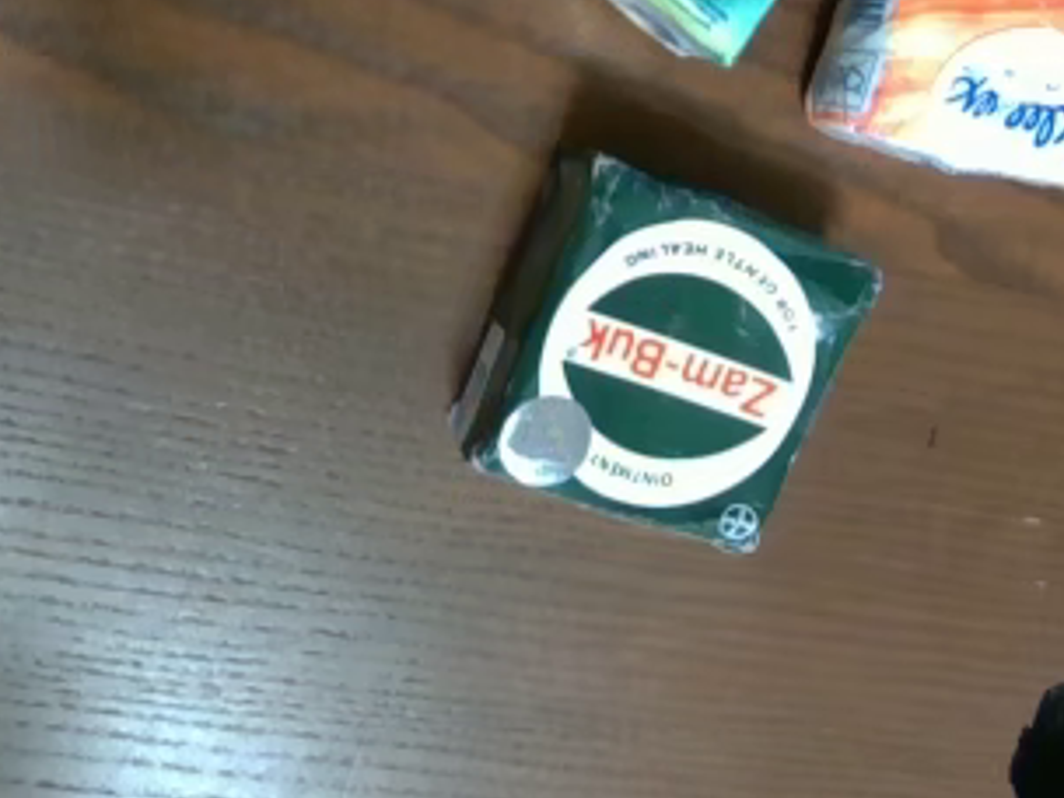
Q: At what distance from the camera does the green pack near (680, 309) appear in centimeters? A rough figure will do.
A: approximately 21 cm
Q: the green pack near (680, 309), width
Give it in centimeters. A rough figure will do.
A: approximately 6 cm
